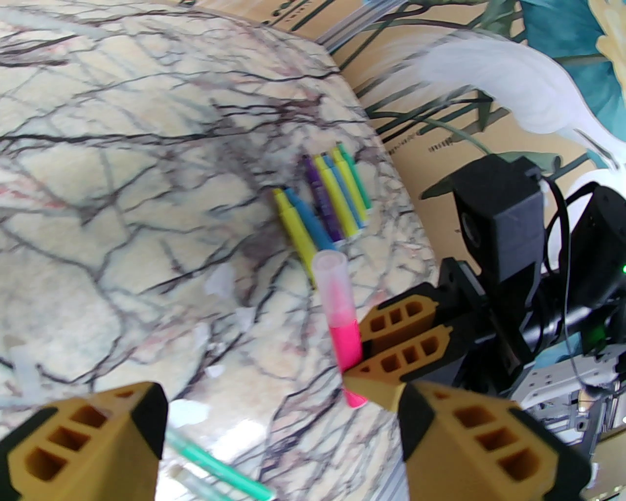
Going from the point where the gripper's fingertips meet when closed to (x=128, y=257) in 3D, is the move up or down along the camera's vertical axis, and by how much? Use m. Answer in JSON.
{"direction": "up", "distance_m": 0.034}

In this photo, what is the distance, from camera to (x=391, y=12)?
22.90 inches

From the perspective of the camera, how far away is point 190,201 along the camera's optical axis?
0.893 feet

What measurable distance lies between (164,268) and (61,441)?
188 mm

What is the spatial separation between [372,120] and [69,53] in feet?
2.124

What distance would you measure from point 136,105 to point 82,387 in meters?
0.239

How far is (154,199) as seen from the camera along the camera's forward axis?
0.246m

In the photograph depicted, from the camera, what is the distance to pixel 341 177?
43.7 centimetres

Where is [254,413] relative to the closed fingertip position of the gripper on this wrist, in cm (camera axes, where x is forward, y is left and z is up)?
(14.9, 2.0, -9.6)

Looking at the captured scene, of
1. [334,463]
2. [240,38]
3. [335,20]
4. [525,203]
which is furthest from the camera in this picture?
[335,20]

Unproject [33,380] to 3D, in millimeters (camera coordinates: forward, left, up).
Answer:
(137, 153, -86)

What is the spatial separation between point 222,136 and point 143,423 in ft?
0.981

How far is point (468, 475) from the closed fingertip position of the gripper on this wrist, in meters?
0.064

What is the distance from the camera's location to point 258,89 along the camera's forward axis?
403 millimetres

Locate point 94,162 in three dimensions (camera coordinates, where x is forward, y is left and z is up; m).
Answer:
(0.216, 0.147, 0.060)

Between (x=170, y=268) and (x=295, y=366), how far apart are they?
0.478 feet

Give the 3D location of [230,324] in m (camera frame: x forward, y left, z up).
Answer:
(0.258, 0.044, -0.068)

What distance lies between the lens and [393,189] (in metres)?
0.604

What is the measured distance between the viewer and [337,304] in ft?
0.494

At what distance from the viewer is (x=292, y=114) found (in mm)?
437

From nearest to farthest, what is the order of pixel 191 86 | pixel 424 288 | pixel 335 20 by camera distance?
pixel 424 288
pixel 191 86
pixel 335 20

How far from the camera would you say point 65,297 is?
173mm

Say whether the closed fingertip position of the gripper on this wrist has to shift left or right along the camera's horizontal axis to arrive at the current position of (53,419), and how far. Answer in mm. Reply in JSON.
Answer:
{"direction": "left", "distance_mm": 53}

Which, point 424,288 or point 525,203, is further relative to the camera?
point 424,288

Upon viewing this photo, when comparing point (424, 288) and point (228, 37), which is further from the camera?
point (228, 37)

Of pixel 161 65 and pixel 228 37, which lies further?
pixel 228 37

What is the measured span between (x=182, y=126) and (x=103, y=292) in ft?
0.574
